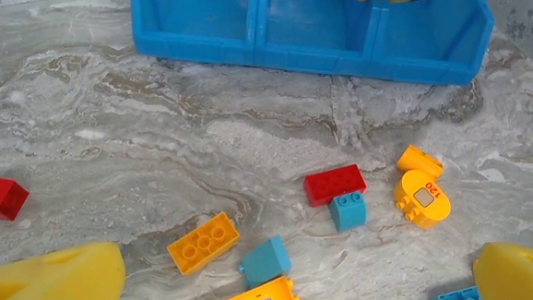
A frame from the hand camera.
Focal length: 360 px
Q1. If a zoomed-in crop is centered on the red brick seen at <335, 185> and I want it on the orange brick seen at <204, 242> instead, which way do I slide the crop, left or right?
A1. left

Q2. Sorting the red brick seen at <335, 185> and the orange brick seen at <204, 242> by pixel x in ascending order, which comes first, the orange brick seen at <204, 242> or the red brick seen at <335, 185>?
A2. the orange brick

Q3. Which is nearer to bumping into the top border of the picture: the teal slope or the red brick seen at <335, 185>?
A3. the red brick

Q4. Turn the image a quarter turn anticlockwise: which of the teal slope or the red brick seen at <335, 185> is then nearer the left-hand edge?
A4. the red brick

